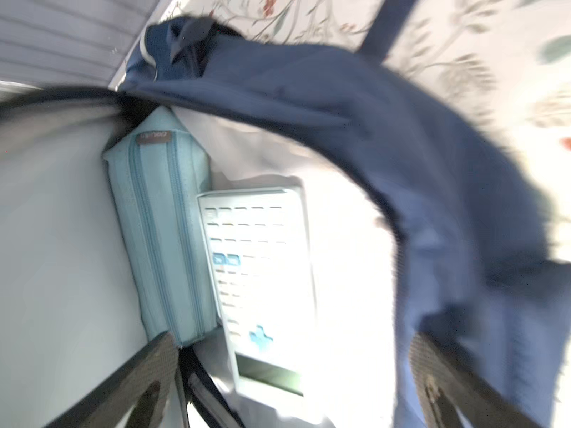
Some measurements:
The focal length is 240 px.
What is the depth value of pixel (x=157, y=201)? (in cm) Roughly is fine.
19
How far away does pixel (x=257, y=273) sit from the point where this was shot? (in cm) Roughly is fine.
18
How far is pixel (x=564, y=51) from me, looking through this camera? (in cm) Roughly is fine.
12
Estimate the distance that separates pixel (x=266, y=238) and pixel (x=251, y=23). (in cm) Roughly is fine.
23
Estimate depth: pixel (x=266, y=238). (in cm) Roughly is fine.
17
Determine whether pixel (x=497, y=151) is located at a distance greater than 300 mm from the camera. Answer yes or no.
no
